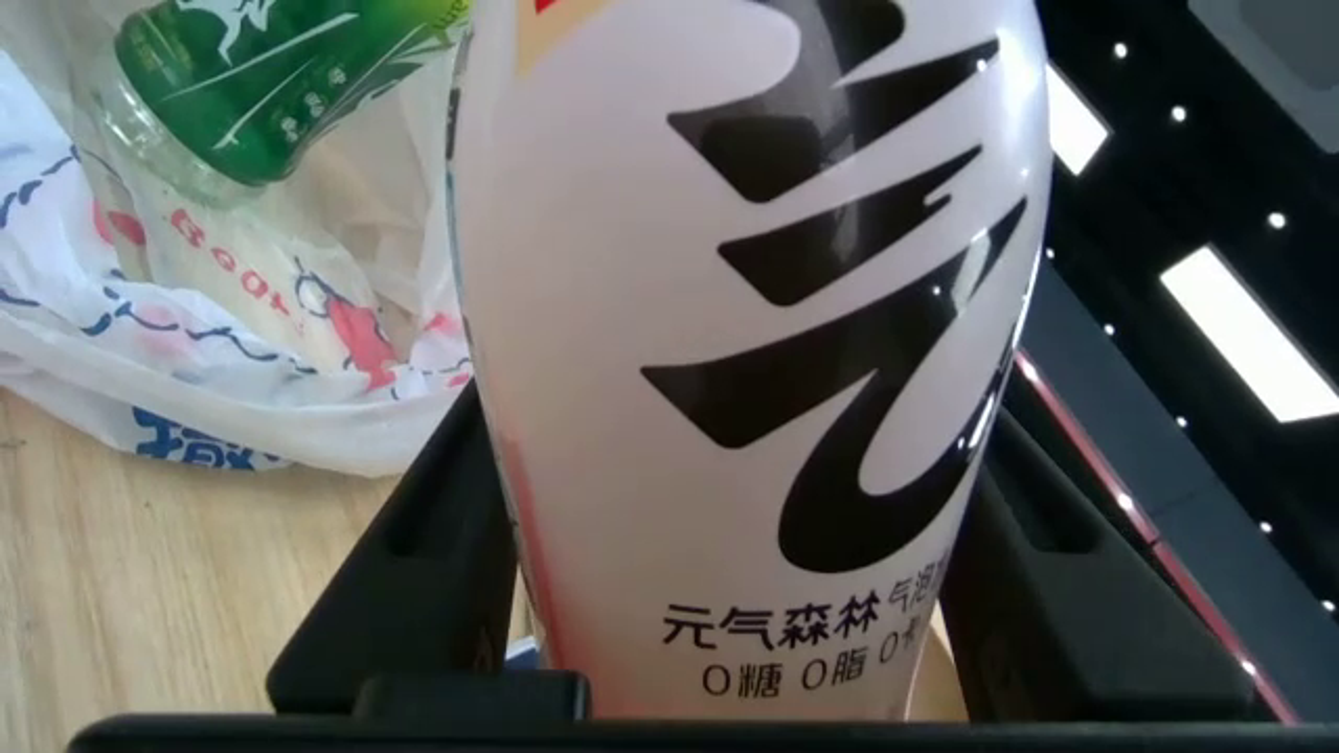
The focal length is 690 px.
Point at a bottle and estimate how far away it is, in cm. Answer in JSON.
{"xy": [756, 168], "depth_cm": 5.4}
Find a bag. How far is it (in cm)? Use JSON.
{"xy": [220, 369], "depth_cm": 17.2}
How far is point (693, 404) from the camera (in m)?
0.061
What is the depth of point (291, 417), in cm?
19.2
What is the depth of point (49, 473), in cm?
16.0
